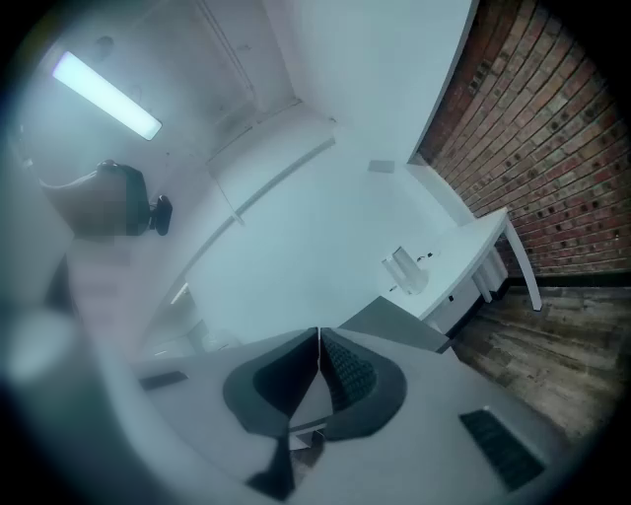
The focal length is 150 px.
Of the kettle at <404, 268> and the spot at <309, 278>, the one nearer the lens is the kettle at <404, 268>.
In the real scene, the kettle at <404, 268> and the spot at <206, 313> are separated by 163.9 cm, point to point.
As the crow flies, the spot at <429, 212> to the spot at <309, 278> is 106.5 cm.
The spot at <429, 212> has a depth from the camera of 99.6 cm.
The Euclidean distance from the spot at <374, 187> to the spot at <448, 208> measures 57.7 cm.
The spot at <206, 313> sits 115.9 cm from the camera.
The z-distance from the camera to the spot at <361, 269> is 101.9 cm.
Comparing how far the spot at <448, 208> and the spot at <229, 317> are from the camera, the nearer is the spot at <448, 208>.
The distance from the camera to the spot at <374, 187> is 108.6 cm.
